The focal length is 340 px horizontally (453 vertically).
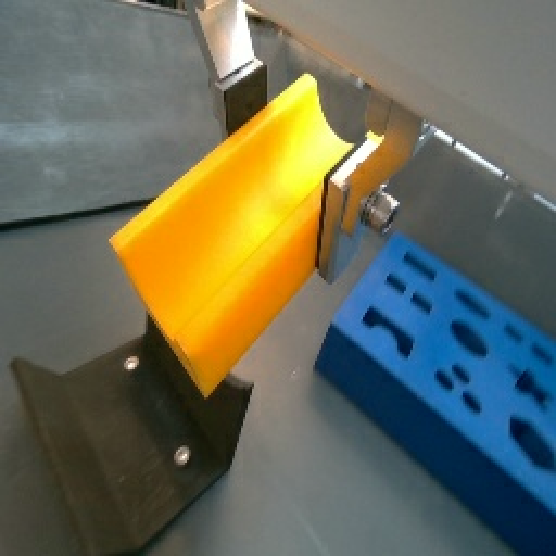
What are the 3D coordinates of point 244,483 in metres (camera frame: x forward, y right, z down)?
(0.256, -0.021, 0.117)

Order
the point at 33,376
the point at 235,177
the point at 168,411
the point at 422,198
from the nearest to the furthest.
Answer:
the point at 235,177 → the point at 33,376 → the point at 168,411 → the point at 422,198

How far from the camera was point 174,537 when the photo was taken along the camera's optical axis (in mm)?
220

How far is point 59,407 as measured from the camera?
0.23m

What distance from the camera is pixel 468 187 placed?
0.50m

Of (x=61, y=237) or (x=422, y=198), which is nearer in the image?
(x=61, y=237)

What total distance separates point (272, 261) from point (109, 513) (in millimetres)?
169

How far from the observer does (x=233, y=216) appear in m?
0.13

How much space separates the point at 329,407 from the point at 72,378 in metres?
0.22

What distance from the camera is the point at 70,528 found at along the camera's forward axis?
0.21 m

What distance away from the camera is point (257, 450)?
0.902ft

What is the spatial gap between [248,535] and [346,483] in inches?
3.57

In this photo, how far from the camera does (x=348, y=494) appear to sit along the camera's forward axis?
0.27m

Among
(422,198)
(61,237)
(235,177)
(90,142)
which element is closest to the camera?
(235,177)

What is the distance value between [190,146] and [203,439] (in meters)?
0.34

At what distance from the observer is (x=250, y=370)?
1.067ft

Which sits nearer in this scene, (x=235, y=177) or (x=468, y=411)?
(x=235, y=177)

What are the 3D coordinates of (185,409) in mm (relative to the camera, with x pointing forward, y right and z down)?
(271, -69, 79)

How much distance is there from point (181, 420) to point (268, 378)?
91 millimetres

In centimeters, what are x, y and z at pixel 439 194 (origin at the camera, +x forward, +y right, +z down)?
(52.3, 26.1, -9.8)

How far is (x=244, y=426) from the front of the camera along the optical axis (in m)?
0.28

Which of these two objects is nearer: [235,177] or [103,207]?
[235,177]

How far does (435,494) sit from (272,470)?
150mm
